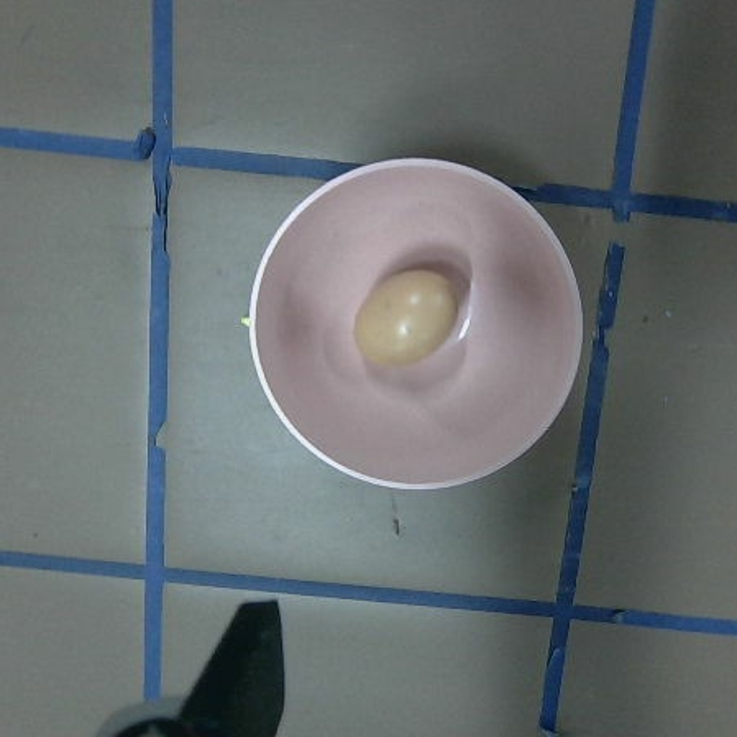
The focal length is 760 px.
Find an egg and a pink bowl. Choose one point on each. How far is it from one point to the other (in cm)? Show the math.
Egg: at (406, 317), depth ≈ 38.5 cm
Pink bowl: at (432, 424), depth ≈ 39.4 cm
Difference in the image plane ≈ 5.7 cm
Depth difference = 39.4 - 38.5 = 0.9 cm
Total distance = √(difference in the image plane² + depth difference²) = √(5.7² + 0.9²) = 5.8 cm
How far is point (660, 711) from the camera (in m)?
0.459
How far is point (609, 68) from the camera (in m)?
0.378
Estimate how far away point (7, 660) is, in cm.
45.1
